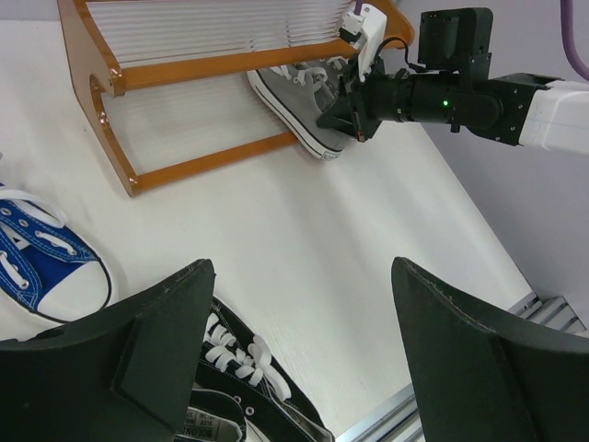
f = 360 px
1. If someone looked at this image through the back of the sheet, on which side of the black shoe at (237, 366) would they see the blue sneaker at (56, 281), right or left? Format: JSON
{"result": "right"}
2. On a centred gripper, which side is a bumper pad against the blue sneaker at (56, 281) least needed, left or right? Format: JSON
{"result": "right"}
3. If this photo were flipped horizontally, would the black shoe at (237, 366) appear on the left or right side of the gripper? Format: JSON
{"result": "right"}
